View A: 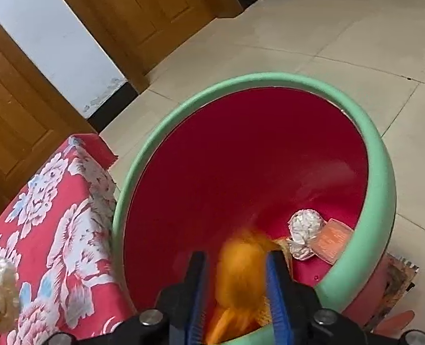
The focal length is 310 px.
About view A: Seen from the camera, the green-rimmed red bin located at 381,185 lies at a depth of 145 mm.
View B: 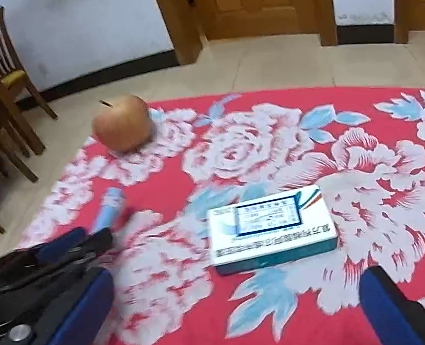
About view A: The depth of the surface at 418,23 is 1026 mm.
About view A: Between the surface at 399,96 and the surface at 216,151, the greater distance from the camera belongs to the surface at 399,96.
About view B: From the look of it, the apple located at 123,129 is 336 mm from the camera.
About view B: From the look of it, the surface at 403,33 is 1404 mm from the camera.
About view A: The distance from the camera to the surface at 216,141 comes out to 325 mm.
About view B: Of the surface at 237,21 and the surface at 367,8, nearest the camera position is the surface at 367,8.
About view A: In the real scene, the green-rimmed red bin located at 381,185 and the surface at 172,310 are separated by 125 mm, point to point.
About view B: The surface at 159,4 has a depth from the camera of 1599 mm.
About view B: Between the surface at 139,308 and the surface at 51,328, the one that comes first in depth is the surface at 51,328.
